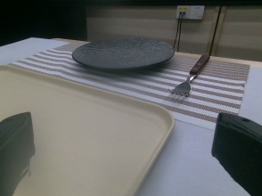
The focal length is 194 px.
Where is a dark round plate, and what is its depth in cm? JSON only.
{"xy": [123, 54], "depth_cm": 42.6}
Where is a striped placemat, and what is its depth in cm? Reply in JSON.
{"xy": [223, 72], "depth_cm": 33.5}
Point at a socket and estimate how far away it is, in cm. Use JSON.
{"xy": [186, 12], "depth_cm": 130.4}
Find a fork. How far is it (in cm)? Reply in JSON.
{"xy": [189, 79], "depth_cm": 30.6}
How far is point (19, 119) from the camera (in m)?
0.080
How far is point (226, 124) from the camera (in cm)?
7.1
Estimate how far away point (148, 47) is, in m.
0.435
